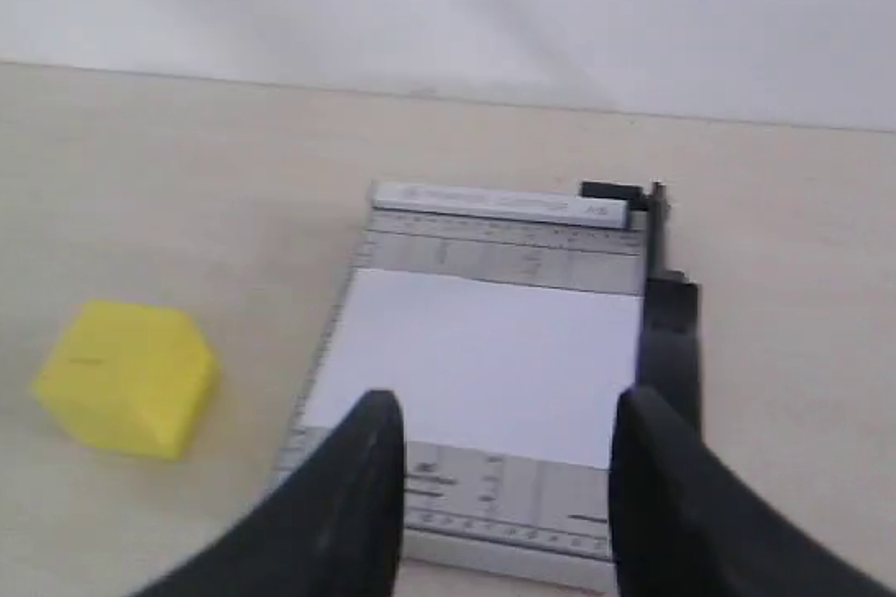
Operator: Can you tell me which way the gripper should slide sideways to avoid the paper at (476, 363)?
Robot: right
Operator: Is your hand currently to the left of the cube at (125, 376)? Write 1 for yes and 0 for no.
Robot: 0
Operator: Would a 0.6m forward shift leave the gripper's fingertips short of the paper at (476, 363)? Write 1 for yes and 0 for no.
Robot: 0
